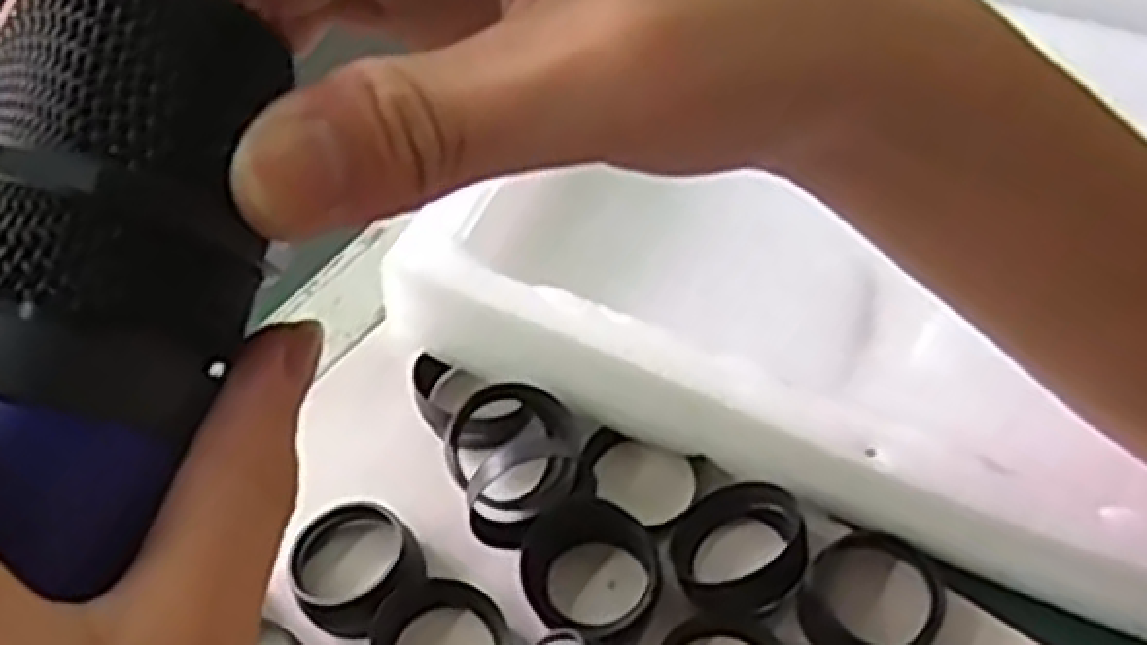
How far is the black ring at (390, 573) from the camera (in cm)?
40.2
